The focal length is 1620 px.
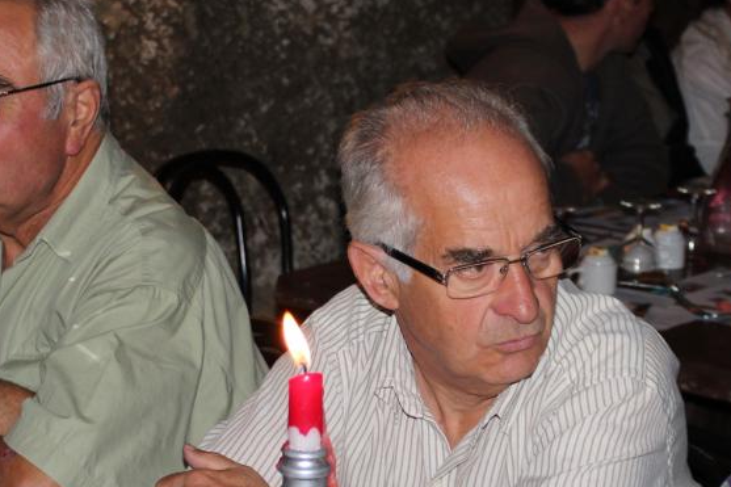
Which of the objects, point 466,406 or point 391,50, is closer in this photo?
point 466,406

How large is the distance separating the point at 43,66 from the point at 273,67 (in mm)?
1989

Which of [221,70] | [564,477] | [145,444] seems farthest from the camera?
[221,70]

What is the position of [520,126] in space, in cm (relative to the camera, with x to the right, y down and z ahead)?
(21, -16, 220)

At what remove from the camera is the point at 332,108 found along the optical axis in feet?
16.2

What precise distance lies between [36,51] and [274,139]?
2.06 metres

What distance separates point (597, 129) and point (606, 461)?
3.54 meters

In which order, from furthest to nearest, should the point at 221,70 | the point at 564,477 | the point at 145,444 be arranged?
1. the point at 221,70
2. the point at 145,444
3. the point at 564,477

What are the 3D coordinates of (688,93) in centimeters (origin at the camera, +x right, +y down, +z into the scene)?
(120, -55, 600)

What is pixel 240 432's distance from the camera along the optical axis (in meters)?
2.34

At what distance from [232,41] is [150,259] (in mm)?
1994

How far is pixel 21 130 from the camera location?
2.72 m

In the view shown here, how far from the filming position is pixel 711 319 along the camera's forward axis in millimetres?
3660

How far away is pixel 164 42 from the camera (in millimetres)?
4401

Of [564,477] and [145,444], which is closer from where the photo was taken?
[564,477]

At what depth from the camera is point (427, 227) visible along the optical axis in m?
2.15

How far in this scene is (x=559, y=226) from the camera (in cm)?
222

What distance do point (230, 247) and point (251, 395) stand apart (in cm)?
227

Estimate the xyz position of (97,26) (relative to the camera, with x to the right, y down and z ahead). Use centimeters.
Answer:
(-47, -38, 284)

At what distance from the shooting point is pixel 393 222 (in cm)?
219

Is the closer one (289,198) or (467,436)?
(467,436)

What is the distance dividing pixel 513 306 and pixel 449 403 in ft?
0.76

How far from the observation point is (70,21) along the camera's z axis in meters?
2.79
